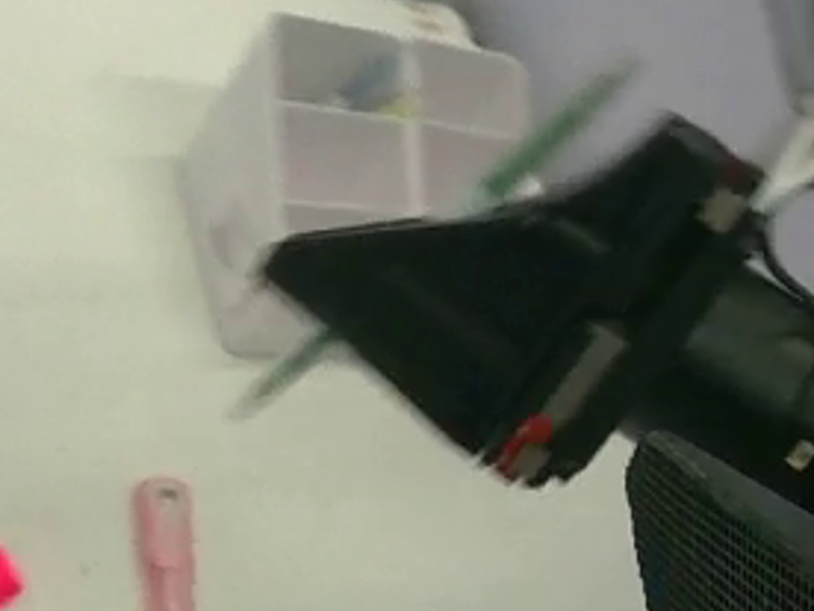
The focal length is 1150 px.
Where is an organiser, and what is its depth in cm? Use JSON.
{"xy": [346, 163], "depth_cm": 69.3}
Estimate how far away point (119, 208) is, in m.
0.684
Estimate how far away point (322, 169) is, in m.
0.692
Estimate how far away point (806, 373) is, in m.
0.287
